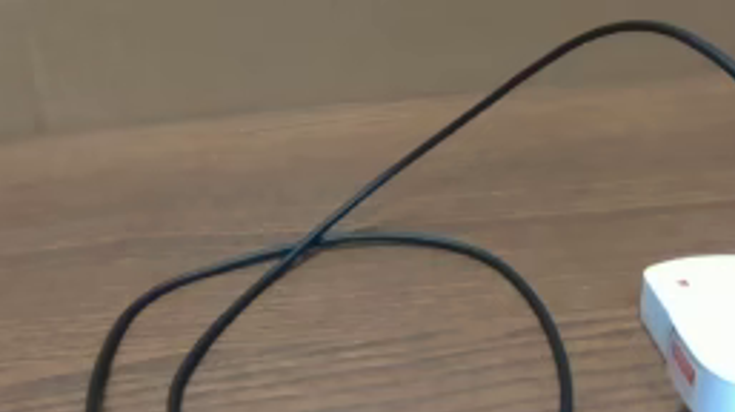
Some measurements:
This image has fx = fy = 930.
Along the camera's viewing axis, the point at x=461, y=155 is 557 mm out.
In the depth comparison of the point at x=24, y=70 and the point at x=447, y=319, the closer one is the point at x=447, y=319.
The camera sees the point at x=659, y=387 at a depth of 376 mm.
Along the camera's viewing axis, the point at x=370, y=341 is 410 mm out.
For the point at x=630, y=155 versus the point at x=610, y=336, closer to the camera is the point at x=610, y=336.
